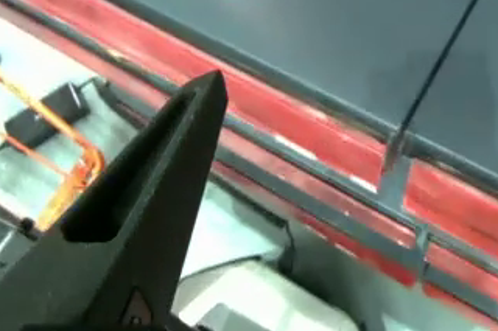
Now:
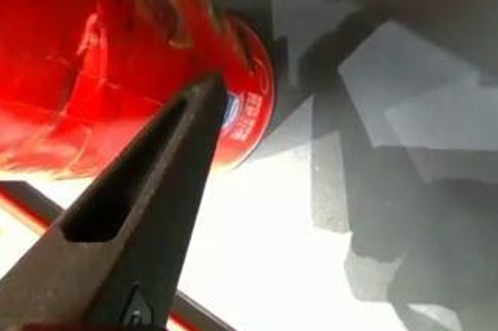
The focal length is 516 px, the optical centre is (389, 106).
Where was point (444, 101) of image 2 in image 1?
out of view
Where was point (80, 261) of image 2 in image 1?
on the gripper
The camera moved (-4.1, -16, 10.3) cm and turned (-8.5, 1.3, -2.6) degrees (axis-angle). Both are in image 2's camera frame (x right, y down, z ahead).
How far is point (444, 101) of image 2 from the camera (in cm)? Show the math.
Match in image 1: out of view, so can't triangulate
Depth by eye ≈ 19.7 cm
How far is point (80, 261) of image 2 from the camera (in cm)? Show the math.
Match in image 1: it moves with the camera, so can't triangulate
Depth by eye ≈ 7.0 cm
